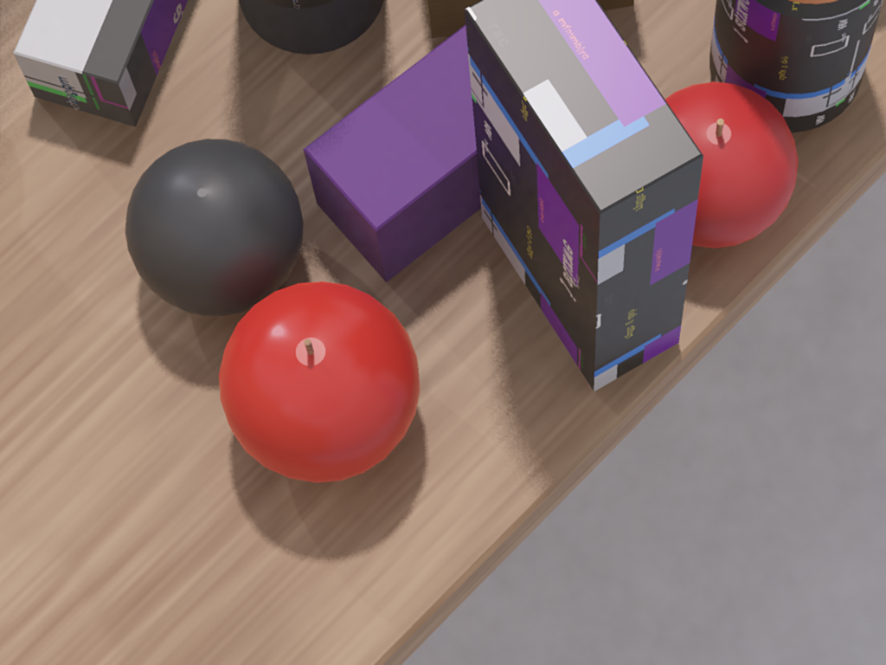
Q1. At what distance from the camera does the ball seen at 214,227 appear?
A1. 87.4 centimeters

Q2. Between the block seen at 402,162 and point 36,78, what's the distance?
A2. 15.9 centimeters

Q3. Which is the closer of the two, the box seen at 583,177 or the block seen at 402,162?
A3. the box

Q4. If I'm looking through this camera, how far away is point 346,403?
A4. 85.1 centimeters

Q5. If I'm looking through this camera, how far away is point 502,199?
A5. 88.1 centimeters

